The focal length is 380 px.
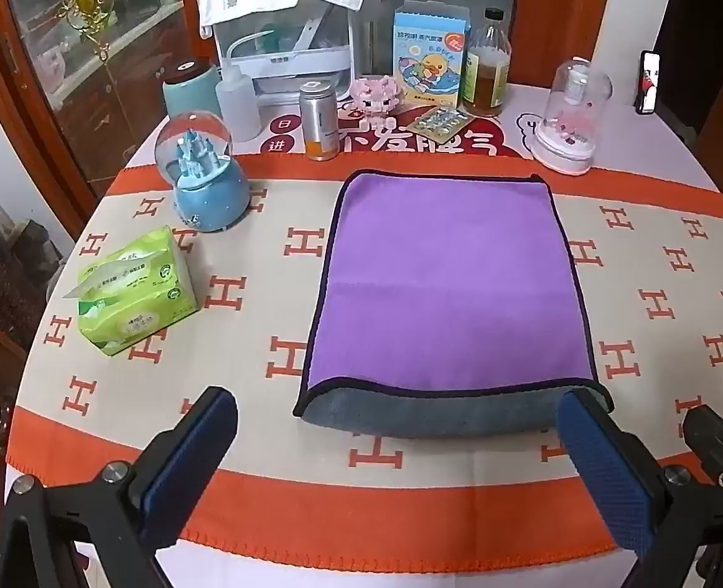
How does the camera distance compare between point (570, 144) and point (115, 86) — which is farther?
point (115, 86)

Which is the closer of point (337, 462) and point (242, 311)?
point (337, 462)

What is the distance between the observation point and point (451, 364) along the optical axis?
0.35 metres

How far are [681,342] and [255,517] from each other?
49.8cm

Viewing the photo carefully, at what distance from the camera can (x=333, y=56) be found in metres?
0.55

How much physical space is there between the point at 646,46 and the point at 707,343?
0.68 metres

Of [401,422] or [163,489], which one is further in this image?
[401,422]

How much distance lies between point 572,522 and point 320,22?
0.74m

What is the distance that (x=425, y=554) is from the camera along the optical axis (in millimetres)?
261

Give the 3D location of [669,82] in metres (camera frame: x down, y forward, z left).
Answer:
(-1.692, 1.961, -2.426)

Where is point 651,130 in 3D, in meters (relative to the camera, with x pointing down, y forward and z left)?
(-0.358, 0.605, -0.631)

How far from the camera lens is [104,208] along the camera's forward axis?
1.726ft

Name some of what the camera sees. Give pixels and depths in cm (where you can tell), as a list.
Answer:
- orange-and-cream H-patterned cloth (674,296): 37.6 cm
- clear dome ornament (572,116)
- yellow-duck carton (430,53): 54.4 cm
- blue snow globe (203,171): 41.7 cm
- blister pack (442,121): 58.5 cm
- silver can (319,119): 48.6 cm

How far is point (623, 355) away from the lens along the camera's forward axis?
0.34 meters

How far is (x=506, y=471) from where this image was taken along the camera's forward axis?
0.29 metres

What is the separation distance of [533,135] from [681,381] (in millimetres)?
461

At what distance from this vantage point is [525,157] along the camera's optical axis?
0.54 metres

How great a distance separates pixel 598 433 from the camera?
0.08 metres
